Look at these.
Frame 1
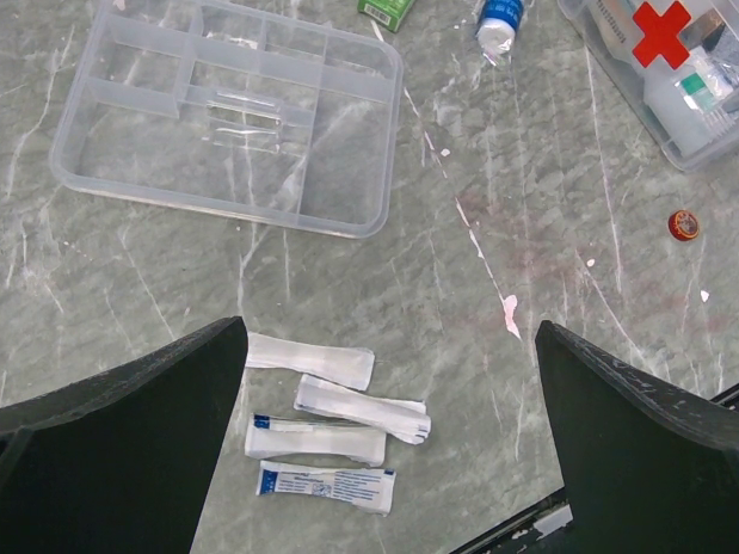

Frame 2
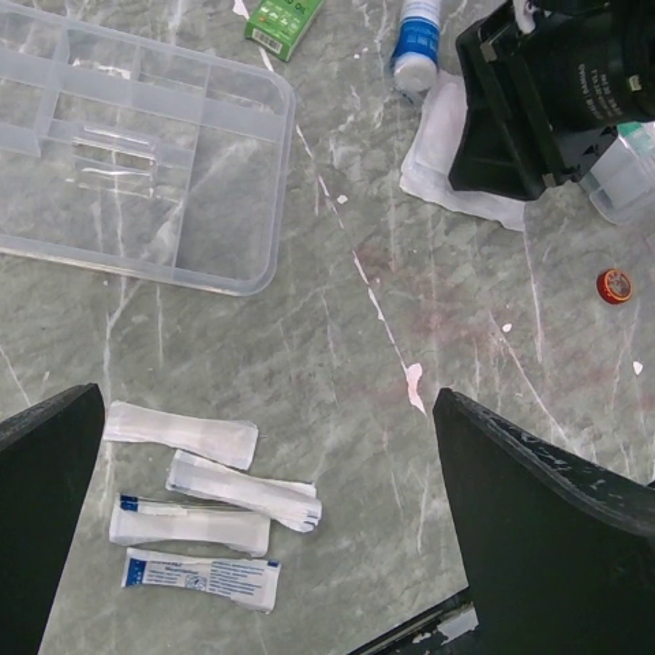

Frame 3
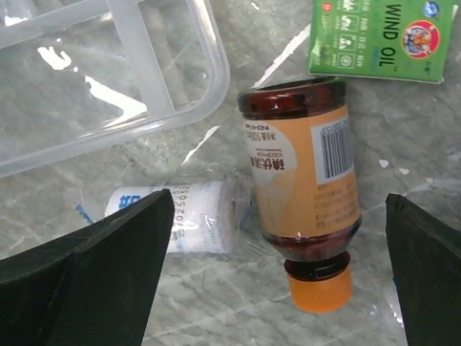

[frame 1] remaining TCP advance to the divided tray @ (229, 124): 22.6 cm
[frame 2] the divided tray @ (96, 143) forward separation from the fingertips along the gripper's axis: 24.0 cm
